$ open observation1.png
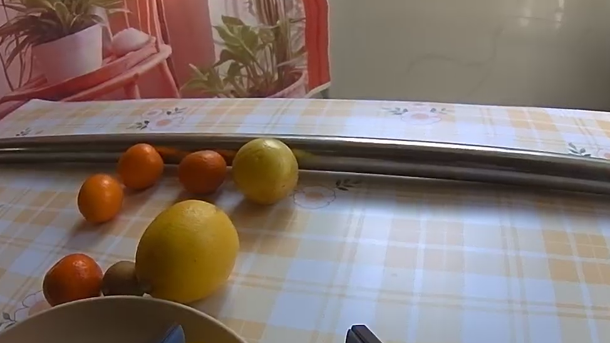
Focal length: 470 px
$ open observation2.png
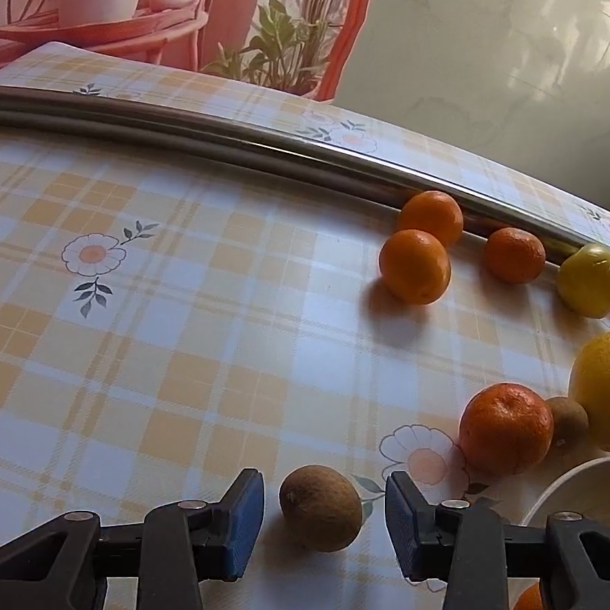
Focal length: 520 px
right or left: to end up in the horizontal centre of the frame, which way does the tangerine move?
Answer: Left.
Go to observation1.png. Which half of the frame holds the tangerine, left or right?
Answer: Left.
